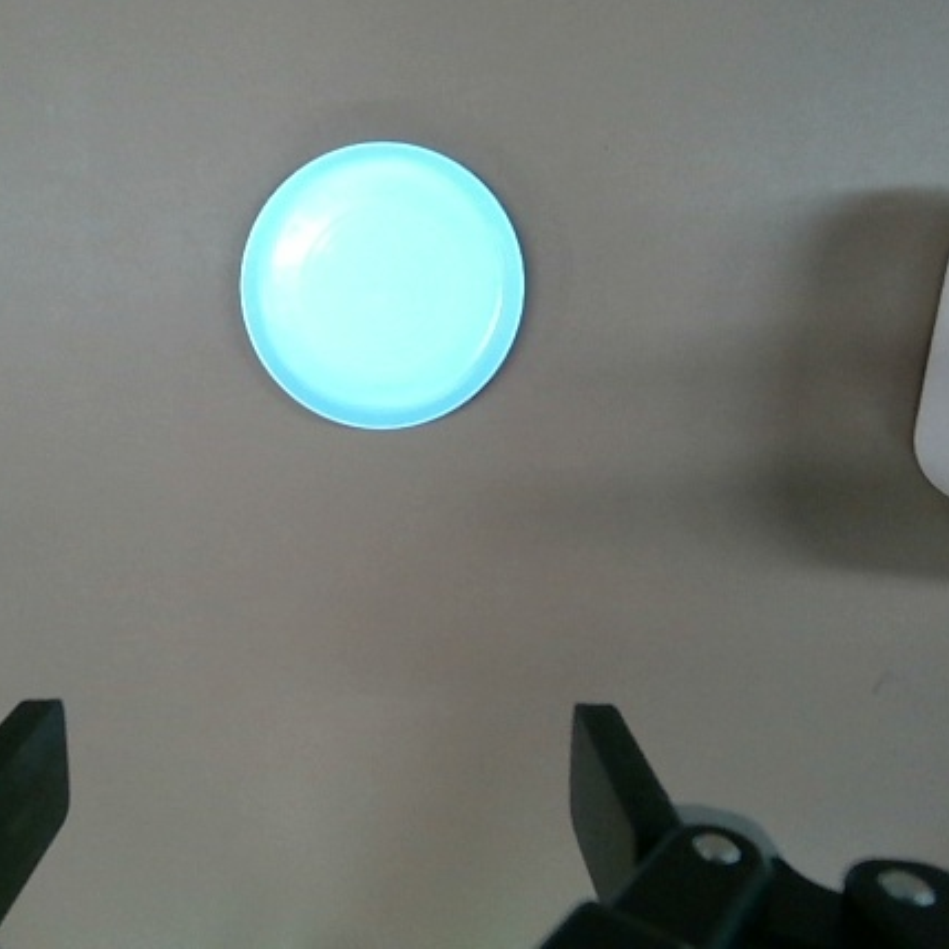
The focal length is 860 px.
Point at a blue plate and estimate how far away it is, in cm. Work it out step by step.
Pixel: (381, 262)
Endpoints: (382, 142), (382, 428)
Apparent size = 428 - 142 = 286 px
Actual size ~ 18.5 cm
Distance from the camera = focal length * actual size / apparent size = 860 * 18.5 / 286 = 55.6 cm
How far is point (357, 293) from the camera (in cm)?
57.0
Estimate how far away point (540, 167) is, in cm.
55.8
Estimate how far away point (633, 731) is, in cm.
62.1
